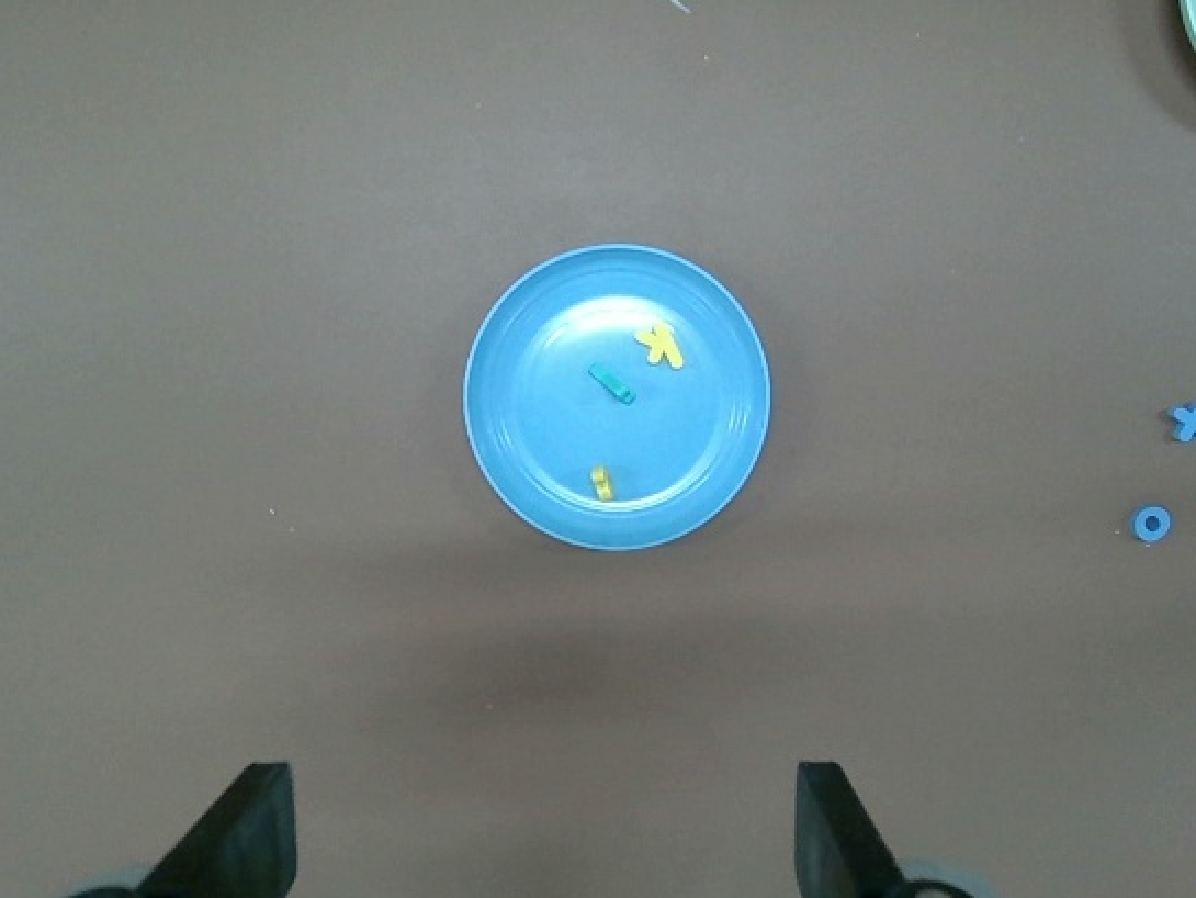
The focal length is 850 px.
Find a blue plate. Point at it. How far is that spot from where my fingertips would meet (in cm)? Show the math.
Where the fingertips would meet: at (548, 781), depth ≈ 16.4 cm
Blue plate: at (573, 394), depth ≈ 56.5 cm
Ahead = object depth - fingertip depth = 56.5 - 16.4 = 40.1 cm
Right of the fingertips ≈ -0.8 cm
Down from the fingertips ≈ -10.6 cm
Straight-line distance = √(ahead² + right² + down²) = √(40.1² + (-0.8)² + (-10.6)²) = 41.5 cm
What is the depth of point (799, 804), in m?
0.152
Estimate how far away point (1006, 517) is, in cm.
58.6
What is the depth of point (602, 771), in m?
0.605
